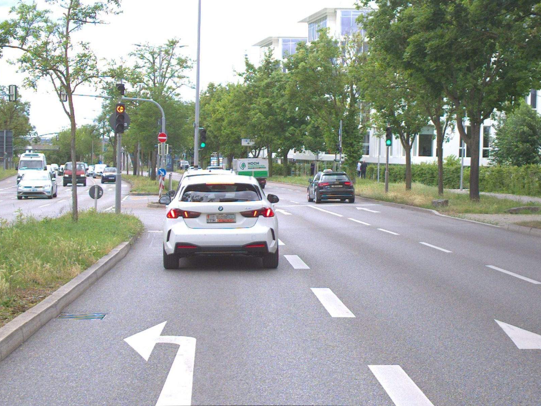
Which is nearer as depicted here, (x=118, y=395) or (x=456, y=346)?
(x=118, y=395)

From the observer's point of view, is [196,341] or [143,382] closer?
[143,382]

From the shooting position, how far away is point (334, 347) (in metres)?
10.1

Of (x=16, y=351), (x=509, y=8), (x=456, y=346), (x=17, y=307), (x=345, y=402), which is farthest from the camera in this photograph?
(x=509, y=8)

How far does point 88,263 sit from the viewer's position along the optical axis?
650 inches

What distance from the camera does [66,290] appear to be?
45.3ft

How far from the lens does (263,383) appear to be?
844cm

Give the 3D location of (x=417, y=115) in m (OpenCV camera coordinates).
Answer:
(6.59, -3.90, 52.00)

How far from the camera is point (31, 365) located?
912cm

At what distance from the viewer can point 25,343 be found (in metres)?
9.91

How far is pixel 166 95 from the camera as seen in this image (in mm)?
77322

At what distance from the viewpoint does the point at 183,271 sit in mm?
17834

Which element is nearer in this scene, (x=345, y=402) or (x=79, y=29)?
(x=345, y=402)

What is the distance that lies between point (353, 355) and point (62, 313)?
12.3 ft

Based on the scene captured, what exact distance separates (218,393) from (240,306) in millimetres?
5209

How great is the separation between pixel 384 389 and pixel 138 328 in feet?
12.3

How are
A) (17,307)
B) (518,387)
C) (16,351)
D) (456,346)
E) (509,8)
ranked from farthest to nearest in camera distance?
(509,8)
(17,307)
(456,346)
(16,351)
(518,387)

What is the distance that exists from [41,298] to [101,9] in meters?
15.0

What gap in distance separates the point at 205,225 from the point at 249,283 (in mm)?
1846

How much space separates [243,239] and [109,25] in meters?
11.3

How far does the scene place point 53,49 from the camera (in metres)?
25.4

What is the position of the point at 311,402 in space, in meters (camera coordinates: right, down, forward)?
(0.28, 1.33, 7.77)

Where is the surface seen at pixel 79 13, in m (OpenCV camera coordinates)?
(-4.44, -4.37, 26.81)
